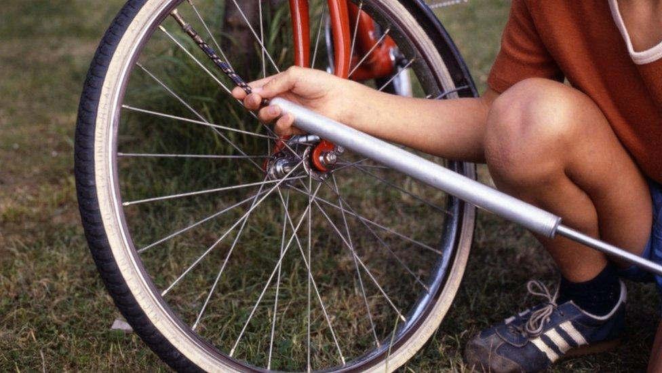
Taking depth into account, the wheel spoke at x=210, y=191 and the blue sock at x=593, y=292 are 1.7 feet apart.
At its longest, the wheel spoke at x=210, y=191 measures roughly 0.8 feet.
